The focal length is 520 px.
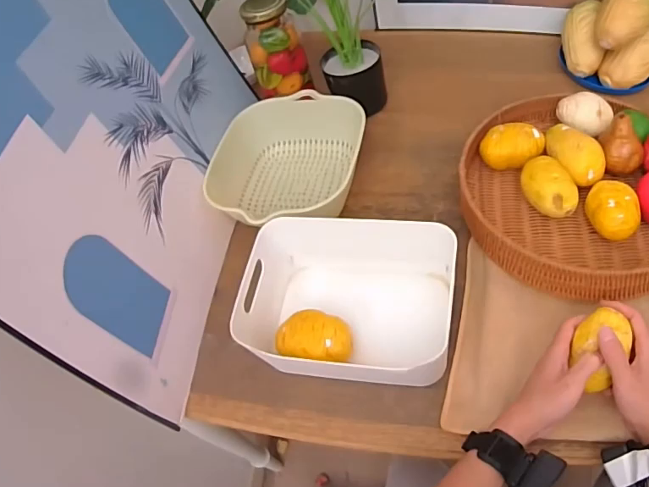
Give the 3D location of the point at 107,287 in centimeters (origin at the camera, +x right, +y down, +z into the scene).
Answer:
(-25.7, 5.0, 57.0)

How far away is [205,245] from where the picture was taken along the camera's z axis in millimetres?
722

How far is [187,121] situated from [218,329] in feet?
0.936

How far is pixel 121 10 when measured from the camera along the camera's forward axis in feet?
1.977

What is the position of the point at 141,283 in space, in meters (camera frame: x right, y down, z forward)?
(-0.224, 0.047, 0.601)

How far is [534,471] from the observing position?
439 millimetres

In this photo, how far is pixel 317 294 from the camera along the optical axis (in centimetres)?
64.7

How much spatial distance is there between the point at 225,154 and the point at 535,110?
0.471 metres

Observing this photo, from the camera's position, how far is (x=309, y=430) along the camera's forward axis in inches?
22.54

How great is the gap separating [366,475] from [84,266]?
3.201ft

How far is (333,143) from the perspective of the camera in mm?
724

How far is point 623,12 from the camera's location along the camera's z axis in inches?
26.25

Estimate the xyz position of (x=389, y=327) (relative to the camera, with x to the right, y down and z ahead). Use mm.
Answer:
(74, 97, 595)

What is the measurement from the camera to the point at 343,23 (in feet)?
2.431

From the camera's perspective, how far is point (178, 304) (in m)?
0.659
